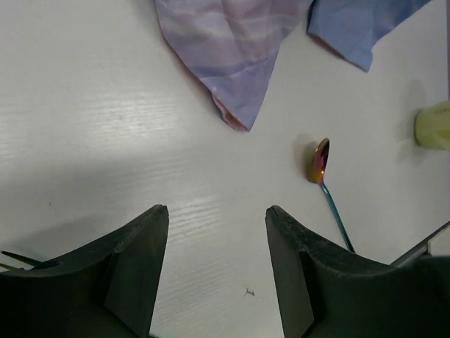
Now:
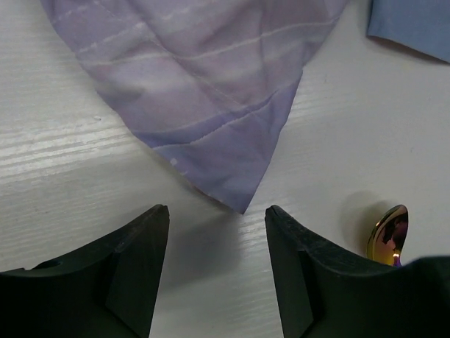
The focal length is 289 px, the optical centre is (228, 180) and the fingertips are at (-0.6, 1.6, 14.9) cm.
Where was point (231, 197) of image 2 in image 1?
[245, 117]
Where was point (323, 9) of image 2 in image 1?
[298, 8]
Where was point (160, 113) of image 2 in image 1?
[215, 53]
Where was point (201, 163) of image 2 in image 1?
[232, 91]
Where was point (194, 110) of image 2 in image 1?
[232, 55]
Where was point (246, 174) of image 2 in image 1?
[253, 104]
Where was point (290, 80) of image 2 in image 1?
[275, 49]
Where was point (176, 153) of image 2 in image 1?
[216, 83]
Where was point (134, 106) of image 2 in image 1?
[201, 46]
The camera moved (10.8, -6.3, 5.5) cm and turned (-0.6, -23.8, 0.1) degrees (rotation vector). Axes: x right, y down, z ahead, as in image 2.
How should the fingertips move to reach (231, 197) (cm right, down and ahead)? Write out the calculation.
Same point in image 1: (245, 117)
Lens distortion: small
Without the rotation = (245, 117) rotated by (0.6, 23.8, -0.1) degrees = (376, 106)
Parallax in x = 376 − 231 = 145 px
Pixels from centre = 376 − 228 = 148 px
Depth = (focal length × move right − pixels from centre × move ahead) ÷ parallax = (289 × 10.8 − 148 × 5.5) ÷ 145 = (3121.2 − 814) ÷ 145 = 2307.2 ÷ 145 = 15.9 cm
Right of the camera = (x − centre x) × depth ÷ focal length = (231 − 228) × 15.9 ÷ 289 = 0.2 cm
Down from the camera = (y − centre y) × depth ÷ focal length = (197 − 180) × 15.9 ÷ 289 = 0.9 cm
From the fingertips = (right, down, depth) − fingertips = (0.2, 0.9, 15.9) − (-0.6, 1.6, 14.9) = (0.8, -0.7, 1.0) cm
Between the fingers? maybe
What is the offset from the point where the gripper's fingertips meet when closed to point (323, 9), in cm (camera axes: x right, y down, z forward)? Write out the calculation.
Same point in image 1: (298, 8)
Lens distortion: small
Without the rotation = (298, 8) rotated by (0.6, 23.8, -0.1) degrees = (450, -36)
Parallax in x = 450 − 323 = 127 px
Pixels from centre = 450 − 228 = 222 px
Depth = (focal length × move right − pixels from centre × move ahead) ÷ parallax = (289 × 10.8 − 222 × 5.5) ÷ 127 = (3121.2 − 1221) ÷ 127 = 1900.2 ÷ 127 = 15.0 cm
Right of the camera = (x − centre x) × depth ÷ focal length = (323 − 228) × 15.0 ÷ 289 = 4.9 cm
Down from the camera = (y − centre y) × depth ÷ focal length = (9 − 180) × 15.0 ÷ 289 = -8.9 cm
From the fingertips = (right, down, depth) − fingertips = (4.9, -8.9, 15.0) − (-0.6, 1.6, 14.9) = (5.5, -10.5, 0.1) cm
Between the fingers? no
